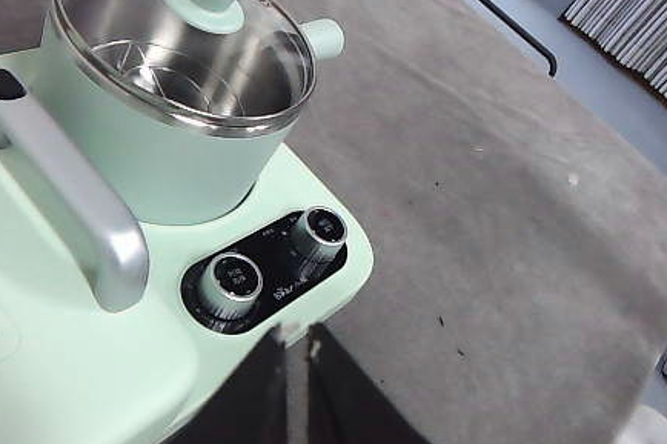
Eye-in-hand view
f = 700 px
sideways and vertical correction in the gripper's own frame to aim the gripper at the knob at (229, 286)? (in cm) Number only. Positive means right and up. [-3.8, -11.7]
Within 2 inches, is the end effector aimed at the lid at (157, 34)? Nope
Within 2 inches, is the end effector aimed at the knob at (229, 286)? Nope
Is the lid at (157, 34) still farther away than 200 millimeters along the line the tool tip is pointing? Yep
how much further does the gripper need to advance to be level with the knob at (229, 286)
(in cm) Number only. 23.3
